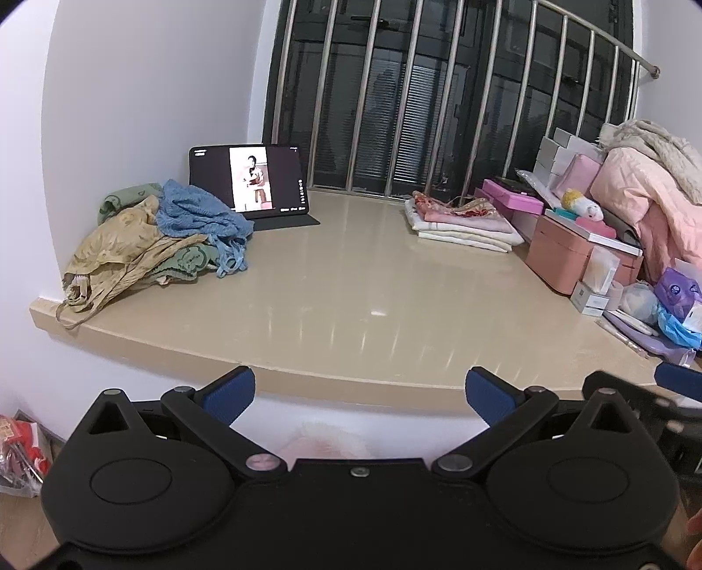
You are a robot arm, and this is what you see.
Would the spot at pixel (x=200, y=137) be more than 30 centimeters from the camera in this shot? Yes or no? yes
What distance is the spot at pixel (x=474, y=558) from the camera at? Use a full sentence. The camera is separated from the spot at pixel (x=474, y=558) by 3.4 centimeters.
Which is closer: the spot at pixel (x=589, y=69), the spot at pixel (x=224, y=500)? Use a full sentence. The spot at pixel (x=589, y=69) and the spot at pixel (x=224, y=500) differ in depth, and the closer of them is the spot at pixel (x=224, y=500).
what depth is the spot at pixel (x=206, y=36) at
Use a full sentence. The depth of the spot at pixel (x=206, y=36) is 53.0 centimeters.
